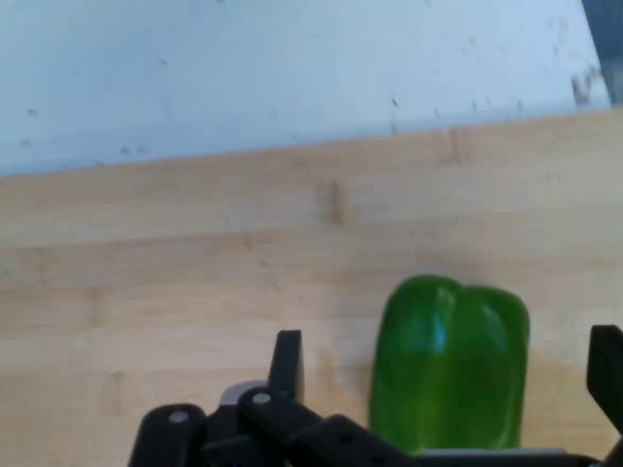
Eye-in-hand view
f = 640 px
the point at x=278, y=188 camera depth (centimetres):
35
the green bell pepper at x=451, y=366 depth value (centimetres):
28
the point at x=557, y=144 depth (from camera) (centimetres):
31
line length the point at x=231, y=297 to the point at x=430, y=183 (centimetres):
12
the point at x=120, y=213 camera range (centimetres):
37
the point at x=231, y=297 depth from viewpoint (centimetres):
34
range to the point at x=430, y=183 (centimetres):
32
